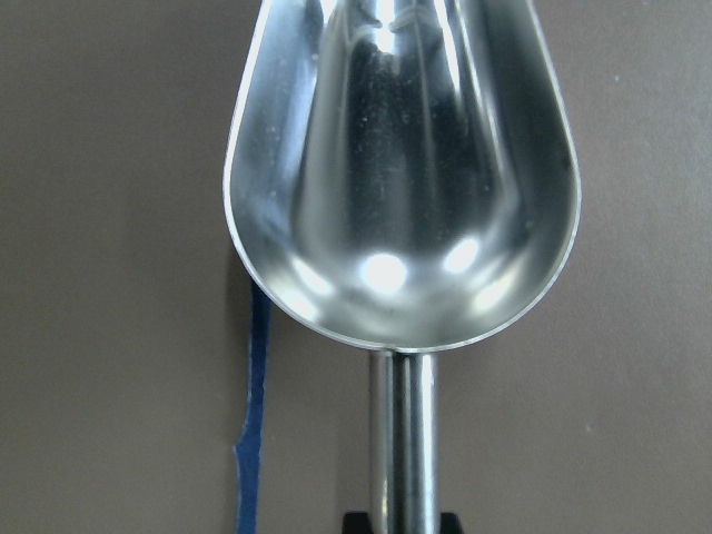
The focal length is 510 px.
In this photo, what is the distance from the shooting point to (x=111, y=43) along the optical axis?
0.186m

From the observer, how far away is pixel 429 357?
15.3 centimetres

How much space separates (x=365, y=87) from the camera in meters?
0.163

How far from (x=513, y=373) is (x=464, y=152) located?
83 millimetres

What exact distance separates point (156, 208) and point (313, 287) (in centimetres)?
7.6

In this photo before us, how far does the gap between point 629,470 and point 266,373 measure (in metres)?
0.138

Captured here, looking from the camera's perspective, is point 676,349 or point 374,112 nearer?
point 374,112

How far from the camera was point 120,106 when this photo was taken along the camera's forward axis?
0.608 ft

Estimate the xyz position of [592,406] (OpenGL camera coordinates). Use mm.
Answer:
(86, -52, -189)

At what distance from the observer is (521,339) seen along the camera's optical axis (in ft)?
0.618

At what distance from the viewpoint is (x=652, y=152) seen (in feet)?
0.630

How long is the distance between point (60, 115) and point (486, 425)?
0.190 meters

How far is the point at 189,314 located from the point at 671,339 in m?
0.177

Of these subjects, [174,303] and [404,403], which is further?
[174,303]

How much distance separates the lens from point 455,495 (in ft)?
0.609

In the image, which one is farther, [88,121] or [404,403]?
[88,121]

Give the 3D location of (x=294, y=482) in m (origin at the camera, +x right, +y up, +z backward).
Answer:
(-0.023, -0.078, -0.184)

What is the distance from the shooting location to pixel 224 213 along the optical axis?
186 mm

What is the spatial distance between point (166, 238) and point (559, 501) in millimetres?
171

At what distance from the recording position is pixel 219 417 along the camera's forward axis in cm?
18.4

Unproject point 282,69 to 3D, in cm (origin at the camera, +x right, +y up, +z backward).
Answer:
(-2.3, 5.9, -15.5)
